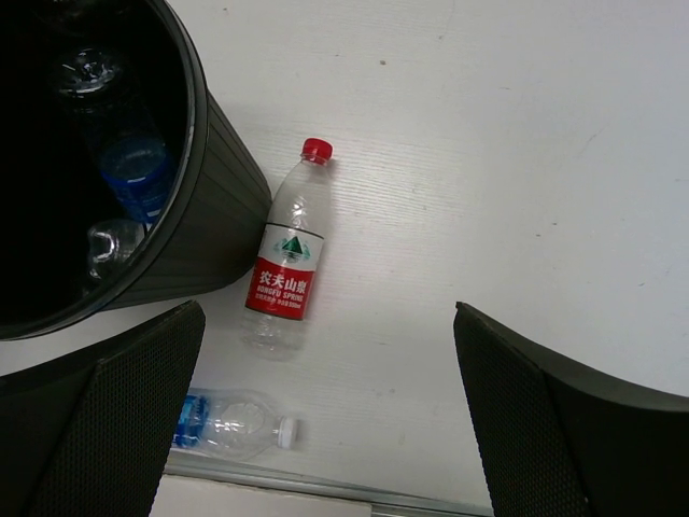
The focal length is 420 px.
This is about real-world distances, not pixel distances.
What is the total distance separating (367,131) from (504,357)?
42.3 cm

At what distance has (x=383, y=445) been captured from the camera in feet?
1.51

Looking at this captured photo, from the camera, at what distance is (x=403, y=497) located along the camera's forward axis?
17.95 inches

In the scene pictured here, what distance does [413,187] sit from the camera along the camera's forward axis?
479 millimetres

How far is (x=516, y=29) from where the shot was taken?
0.48 metres

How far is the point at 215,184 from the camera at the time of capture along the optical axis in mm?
282

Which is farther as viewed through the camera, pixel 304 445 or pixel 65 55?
pixel 304 445

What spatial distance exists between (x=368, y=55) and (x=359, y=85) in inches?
1.52

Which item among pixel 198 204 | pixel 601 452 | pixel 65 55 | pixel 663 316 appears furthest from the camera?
pixel 663 316

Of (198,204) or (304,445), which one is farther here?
(304,445)

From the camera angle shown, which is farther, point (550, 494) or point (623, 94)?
point (623, 94)

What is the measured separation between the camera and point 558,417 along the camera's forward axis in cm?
7.8

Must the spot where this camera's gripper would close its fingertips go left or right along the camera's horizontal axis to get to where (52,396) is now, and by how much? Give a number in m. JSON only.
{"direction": "left", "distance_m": 0.046}

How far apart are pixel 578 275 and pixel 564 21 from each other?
0.961 feet

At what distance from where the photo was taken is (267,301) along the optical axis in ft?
1.37

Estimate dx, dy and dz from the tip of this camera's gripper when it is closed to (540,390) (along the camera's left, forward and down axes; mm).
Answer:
(-46, -65, 9)

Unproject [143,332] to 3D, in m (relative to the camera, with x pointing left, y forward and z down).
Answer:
(0.054, 0.112, 0.018)

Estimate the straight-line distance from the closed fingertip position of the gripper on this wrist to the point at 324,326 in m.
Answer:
0.33

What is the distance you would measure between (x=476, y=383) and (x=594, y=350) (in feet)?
1.33

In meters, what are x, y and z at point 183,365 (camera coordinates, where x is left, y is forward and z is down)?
(0.051, 0.133, 0.032)

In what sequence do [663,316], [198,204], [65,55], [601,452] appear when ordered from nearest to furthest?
[601,452] → [198,204] → [65,55] → [663,316]

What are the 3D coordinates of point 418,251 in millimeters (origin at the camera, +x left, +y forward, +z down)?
(-82, 473, -15)

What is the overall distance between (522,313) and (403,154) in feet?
0.73

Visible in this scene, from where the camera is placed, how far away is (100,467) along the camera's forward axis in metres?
0.09

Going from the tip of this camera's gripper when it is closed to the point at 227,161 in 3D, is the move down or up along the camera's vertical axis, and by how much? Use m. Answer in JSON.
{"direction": "up", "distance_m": 0.091}

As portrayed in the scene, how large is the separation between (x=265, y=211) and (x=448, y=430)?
1.007 ft

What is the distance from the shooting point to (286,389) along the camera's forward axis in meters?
0.47
